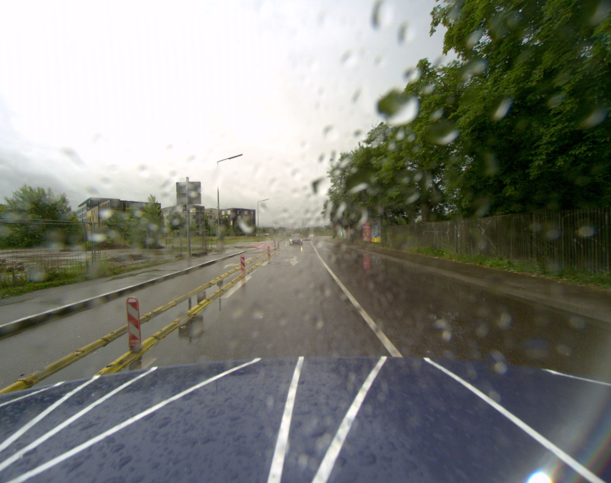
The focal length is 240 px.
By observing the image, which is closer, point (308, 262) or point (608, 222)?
point (608, 222)

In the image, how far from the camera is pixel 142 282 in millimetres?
8672

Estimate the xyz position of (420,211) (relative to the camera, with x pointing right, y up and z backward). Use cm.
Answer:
(885, 234, -1891)

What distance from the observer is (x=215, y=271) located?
1150 centimetres

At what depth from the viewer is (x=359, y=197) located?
76.3 feet

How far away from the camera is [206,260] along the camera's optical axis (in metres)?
15.4

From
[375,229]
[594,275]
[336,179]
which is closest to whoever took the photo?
[594,275]

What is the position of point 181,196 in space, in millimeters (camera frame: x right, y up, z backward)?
(-8048, 2938, -15660)

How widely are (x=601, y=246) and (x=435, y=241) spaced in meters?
7.89

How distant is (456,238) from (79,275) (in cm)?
1610

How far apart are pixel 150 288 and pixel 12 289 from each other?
3143 millimetres

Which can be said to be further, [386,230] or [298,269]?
[386,230]

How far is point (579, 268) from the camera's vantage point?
698 cm

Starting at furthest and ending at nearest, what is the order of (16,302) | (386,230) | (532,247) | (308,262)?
(386,230) > (308,262) > (532,247) > (16,302)

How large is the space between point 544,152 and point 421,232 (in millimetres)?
11215

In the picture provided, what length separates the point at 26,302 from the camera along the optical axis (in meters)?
6.09

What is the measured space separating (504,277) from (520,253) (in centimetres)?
152

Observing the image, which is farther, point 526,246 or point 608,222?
point 526,246

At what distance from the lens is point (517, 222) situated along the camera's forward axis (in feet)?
29.2

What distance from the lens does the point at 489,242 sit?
1024 centimetres

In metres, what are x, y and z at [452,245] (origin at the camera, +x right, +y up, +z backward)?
(7.60, -0.22, -12.76)

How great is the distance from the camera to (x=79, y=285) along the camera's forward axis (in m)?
7.93

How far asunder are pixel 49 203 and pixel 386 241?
4496cm
